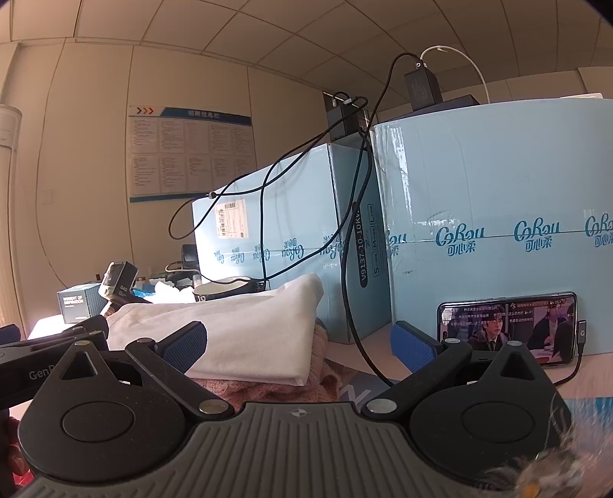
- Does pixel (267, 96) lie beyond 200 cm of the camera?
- yes
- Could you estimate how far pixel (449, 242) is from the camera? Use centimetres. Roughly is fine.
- I'd estimate 27 cm.
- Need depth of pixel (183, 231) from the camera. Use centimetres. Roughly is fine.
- Around 204 cm.
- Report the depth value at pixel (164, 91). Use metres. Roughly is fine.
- It's 1.87 m away.
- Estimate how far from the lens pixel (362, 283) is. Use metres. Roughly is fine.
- It's roughly 0.39 m from the lens.
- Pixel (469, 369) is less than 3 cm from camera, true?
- no
